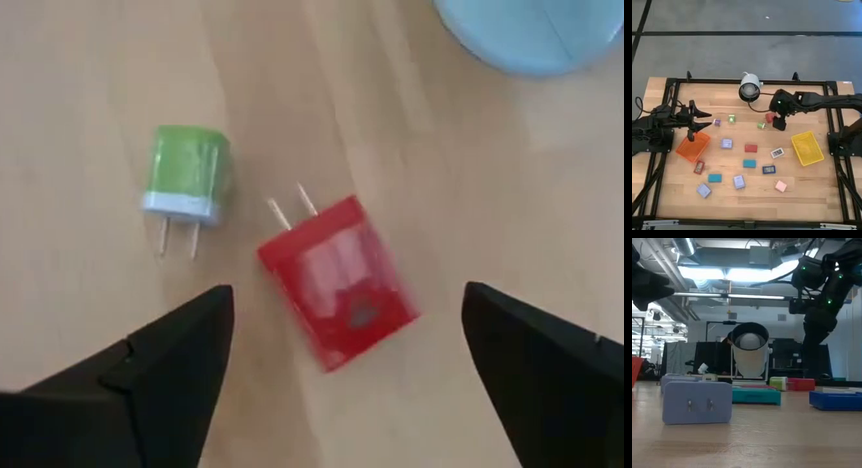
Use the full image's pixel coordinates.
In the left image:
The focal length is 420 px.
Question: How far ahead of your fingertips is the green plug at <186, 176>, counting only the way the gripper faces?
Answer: 5.9 cm

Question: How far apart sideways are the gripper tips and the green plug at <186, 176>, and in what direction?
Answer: Left: 5.8 cm

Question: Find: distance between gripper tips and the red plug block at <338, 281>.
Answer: 6.0 cm

